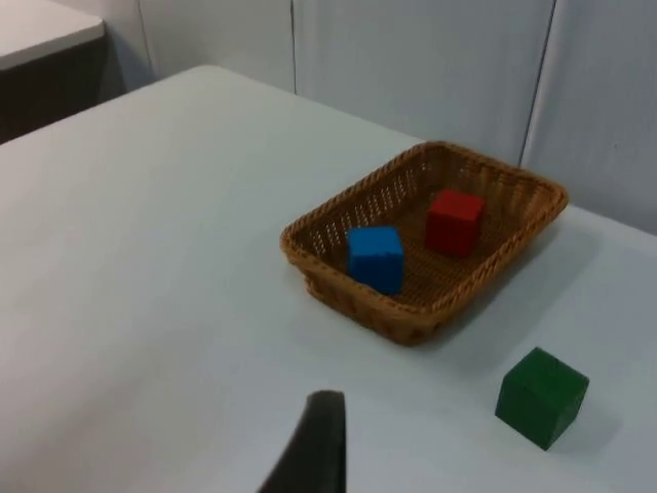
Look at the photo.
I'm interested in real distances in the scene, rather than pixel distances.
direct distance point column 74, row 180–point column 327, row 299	0.415 m
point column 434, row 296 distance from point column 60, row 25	1.020 m
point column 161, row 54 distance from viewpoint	1.225 m
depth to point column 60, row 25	1.249 m
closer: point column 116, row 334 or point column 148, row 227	point column 116, row 334
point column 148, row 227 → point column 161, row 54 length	0.611 m
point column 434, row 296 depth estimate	0.635 m
